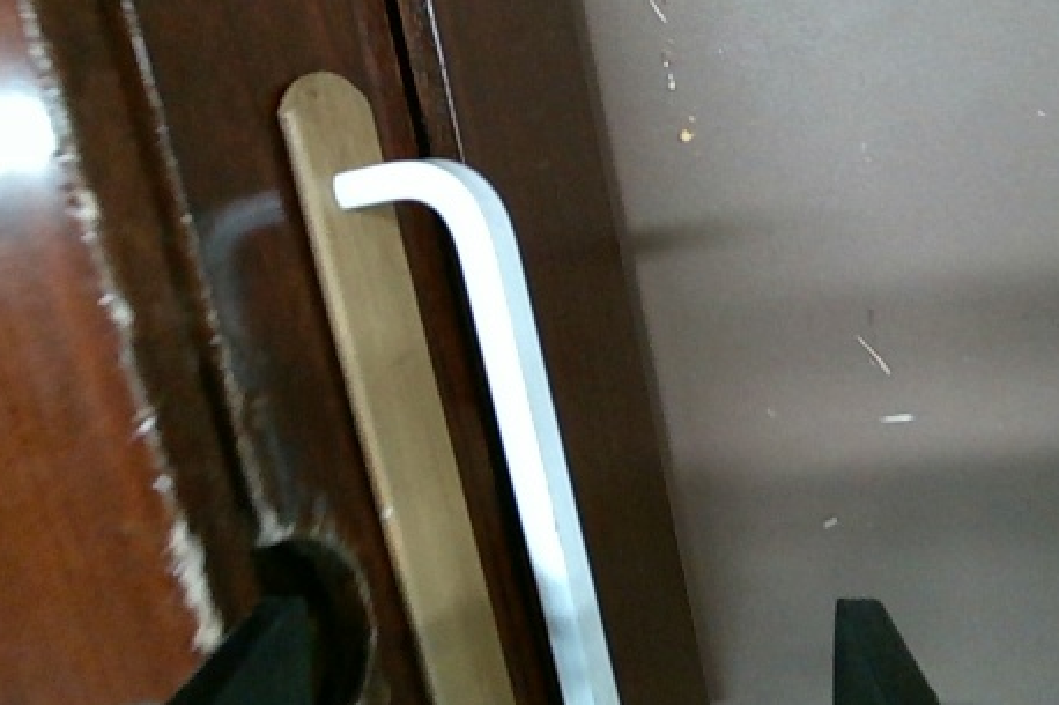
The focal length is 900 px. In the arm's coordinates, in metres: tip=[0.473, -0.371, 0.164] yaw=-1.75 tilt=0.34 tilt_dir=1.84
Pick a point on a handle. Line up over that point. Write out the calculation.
Handle: pixel (542, 484)
Spot straight below the gripper: (743, 349)
Offset right in the image ≈ -0.012 m
Offset up in the image ≈ 0.019 m, ignoring height (the point only appears below the landing spot because of the viewpoint)
Image right, in the arm's axes = (cos(yaw), sin(yaw)) = (cos(-1.75), sin(-1.75)) = (-0.178, -0.984)
Image up, in the arm's axes = (-sin(yaw), cos(yaw)) = (0.984, -0.178)
Move = offset right · image right + offset up · image up = -0.012 · (-0.178, -0.984) + 0.019 · (0.984, -0.178) = (0.021, 0.008) m
Goal = tip + move = (0.473, -0.371) + (0.021, 0.008) = (0.494, -0.363) m
Distance to move = √(0.021² + 0.008²) = 0.022 m
Lined up already (within 0.02 m)? 0.022 ≥ 0.02, so no
